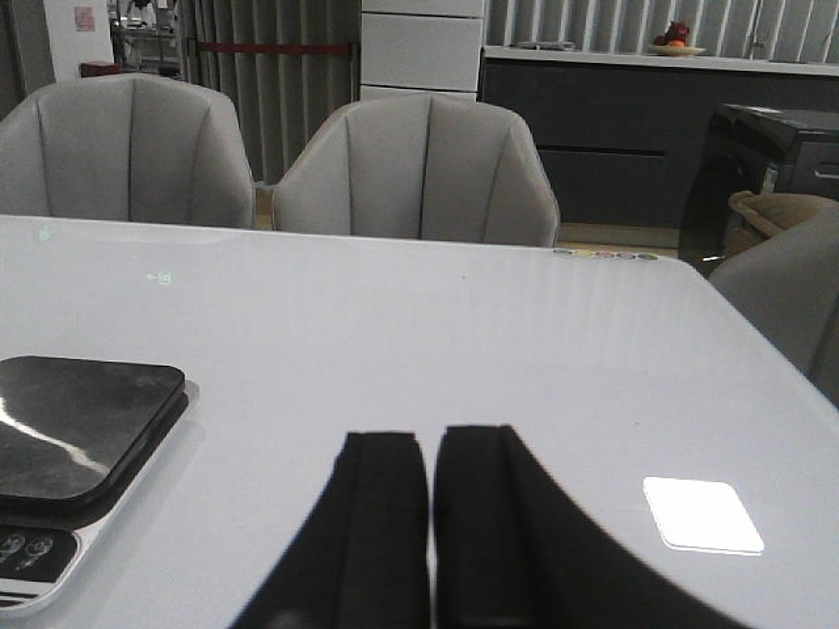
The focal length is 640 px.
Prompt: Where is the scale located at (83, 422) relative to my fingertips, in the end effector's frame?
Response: left: 20.5 centimeters, then down: 13.6 centimeters, then forward: 24.1 centimeters

